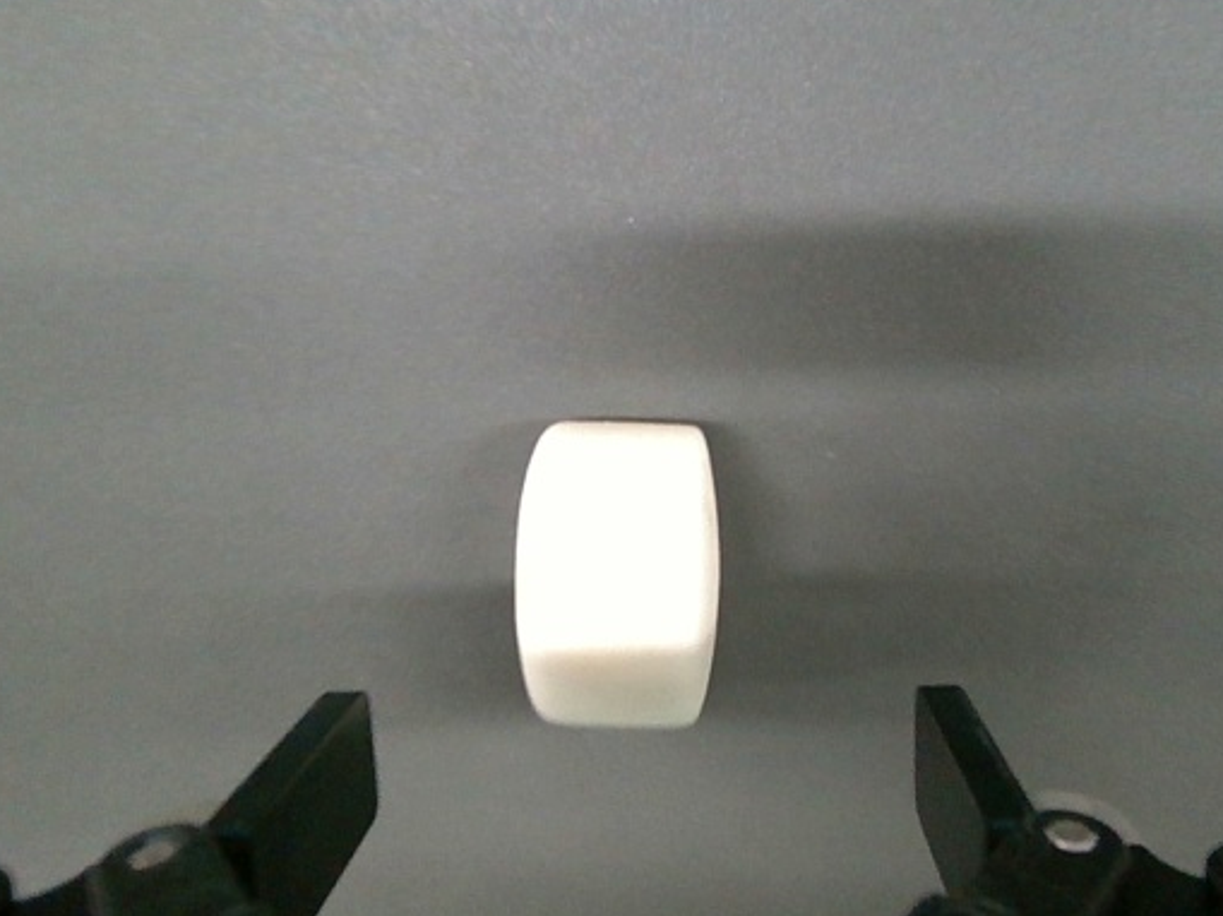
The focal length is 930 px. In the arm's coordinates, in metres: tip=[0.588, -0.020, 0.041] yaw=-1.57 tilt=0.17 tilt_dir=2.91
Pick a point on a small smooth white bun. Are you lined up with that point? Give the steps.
Small smooth white bun: at (621, 573)
Going straight down, the gripper lands at: (654, 712)
Error right in the image ≈ -0.005 m
Error up in the image ≈ 0.029 m
Image right, in the arm's axes = (cos(yaw), sin(yaw)) = (cos(-1.57), sin(-1.57)) = (0.001, -1.000)
Image up, in the arm's axes = (-sin(yaw), cos(yaw)) = (1.000, 0.001)
Move = error right × image right + error up × image up = -0.005 × (0.001, -1.000) + 0.029 × (1.000, 0.001) = (0.029, 0.005) m
New position = tip + move = (0.588, -0.020) + (0.029, 0.005) = (0.617, -0.015) m
Length of the move = √(0.029² + 0.005²) = 0.029 m
Lined up (within 0.02 m)? 0.029 ≥ 0.02, so no
